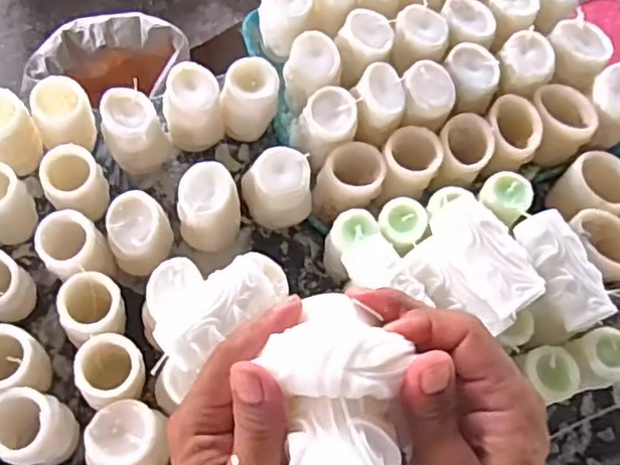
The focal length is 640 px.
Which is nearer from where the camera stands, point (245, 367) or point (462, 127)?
point (245, 367)

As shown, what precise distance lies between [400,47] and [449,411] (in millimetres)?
566

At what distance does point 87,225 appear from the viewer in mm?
634

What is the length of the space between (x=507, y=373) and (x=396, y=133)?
47.4cm

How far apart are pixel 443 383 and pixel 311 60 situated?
52.8cm

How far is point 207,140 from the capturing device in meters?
0.738

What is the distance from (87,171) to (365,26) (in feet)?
1.219

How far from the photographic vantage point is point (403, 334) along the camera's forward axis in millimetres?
319

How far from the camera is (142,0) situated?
5.516 feet

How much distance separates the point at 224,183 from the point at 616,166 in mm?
440

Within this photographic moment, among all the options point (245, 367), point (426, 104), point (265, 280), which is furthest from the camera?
point (426, 104)

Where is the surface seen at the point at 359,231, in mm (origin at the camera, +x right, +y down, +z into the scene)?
(49, -2, 666)

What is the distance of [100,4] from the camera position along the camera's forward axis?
165.6 centimetres

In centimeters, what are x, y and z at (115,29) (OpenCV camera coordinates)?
(-32.7, -34.0, 102.7)

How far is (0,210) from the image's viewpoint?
0.643m

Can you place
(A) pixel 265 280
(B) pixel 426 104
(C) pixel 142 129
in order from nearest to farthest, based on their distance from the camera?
(A) pixel 265 280 < (C) pixel 142 129 < (B) pixel 426 104

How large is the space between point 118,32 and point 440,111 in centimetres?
58.1

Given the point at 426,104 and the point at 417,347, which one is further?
the point at 426,104

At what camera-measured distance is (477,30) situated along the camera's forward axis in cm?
78.5

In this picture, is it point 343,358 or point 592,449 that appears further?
point 592,449

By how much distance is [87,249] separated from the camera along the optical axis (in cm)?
62.6

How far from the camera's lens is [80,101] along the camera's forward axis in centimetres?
68.8

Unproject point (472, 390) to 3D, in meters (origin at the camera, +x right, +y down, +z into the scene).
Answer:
(0.074, 0.073, 0.315)
